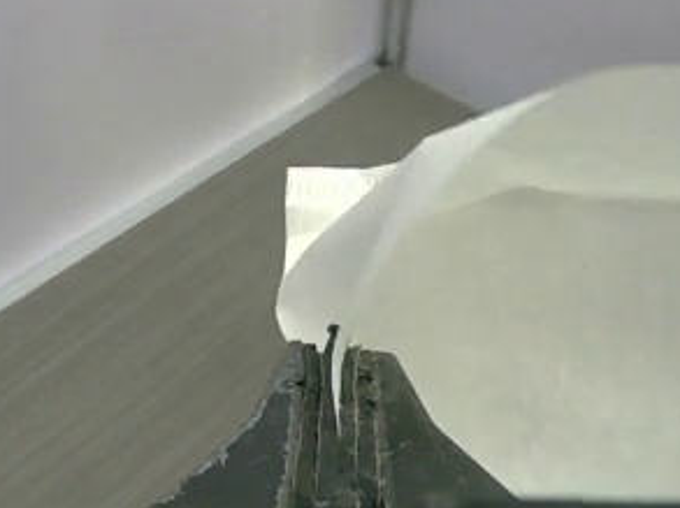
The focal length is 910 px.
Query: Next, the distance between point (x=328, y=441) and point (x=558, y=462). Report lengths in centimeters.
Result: Around 6.8 centimeters, point to point.
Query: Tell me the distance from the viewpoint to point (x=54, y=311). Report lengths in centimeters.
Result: It's 74.5 centimeters away.
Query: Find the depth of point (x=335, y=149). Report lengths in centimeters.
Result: The camera is 91.7 centimeters from point (x=335, y=149).
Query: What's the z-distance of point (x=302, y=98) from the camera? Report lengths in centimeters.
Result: It's roughly 98.1 centimeters from the lens.
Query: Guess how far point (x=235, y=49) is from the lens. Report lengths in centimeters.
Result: About 86.9 centimeters from the camera.
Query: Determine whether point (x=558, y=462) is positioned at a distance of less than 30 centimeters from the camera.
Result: Yes.
